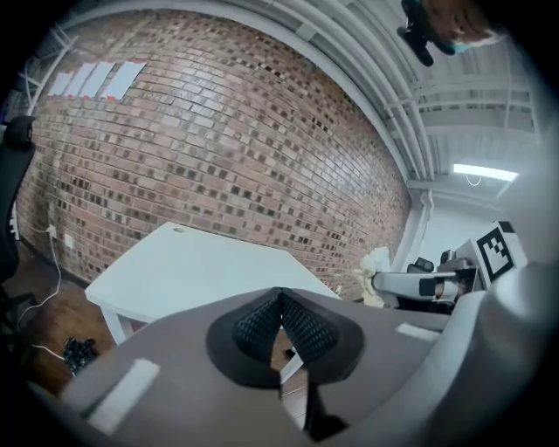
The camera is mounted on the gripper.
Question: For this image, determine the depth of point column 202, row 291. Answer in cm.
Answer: 29.0 centimetres.

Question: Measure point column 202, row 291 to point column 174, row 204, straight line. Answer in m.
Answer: 0.569 metres.

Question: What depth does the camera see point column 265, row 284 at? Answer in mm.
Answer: 445 millimetres.

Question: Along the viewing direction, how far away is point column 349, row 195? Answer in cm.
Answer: 116.9 centimetres.

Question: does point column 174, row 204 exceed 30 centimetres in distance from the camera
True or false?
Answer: True.

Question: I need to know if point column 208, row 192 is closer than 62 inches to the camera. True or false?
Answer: True.

